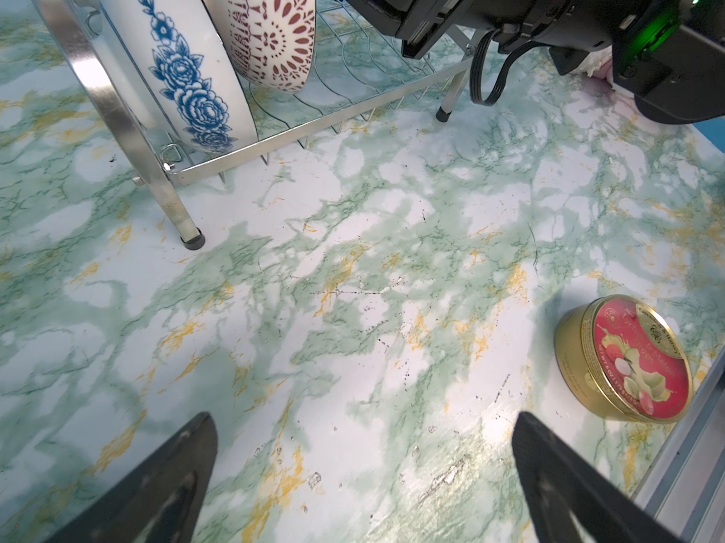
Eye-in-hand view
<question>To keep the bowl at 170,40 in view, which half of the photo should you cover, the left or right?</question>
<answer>Right.</answer>
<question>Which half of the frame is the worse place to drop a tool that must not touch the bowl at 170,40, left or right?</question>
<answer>Left.</answer>
